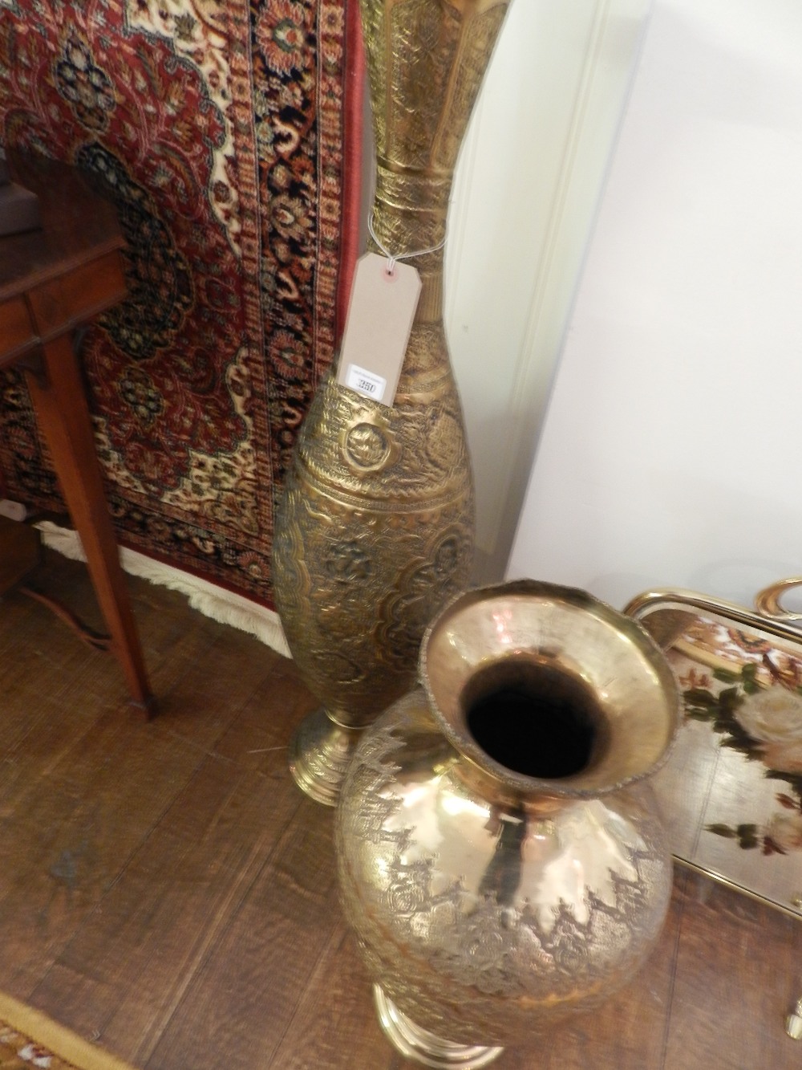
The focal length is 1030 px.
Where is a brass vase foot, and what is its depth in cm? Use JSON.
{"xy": [321, 755], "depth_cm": 114.8}
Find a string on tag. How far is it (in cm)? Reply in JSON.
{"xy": [399, 254], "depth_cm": 78.9}
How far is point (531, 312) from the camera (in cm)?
98.0
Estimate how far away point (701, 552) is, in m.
0.917
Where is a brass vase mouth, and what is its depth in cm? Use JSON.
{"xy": [550, 689], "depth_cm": 78.0}
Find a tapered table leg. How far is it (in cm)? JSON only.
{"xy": [87, 501], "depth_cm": 101.1}
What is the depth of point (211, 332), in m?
1.076
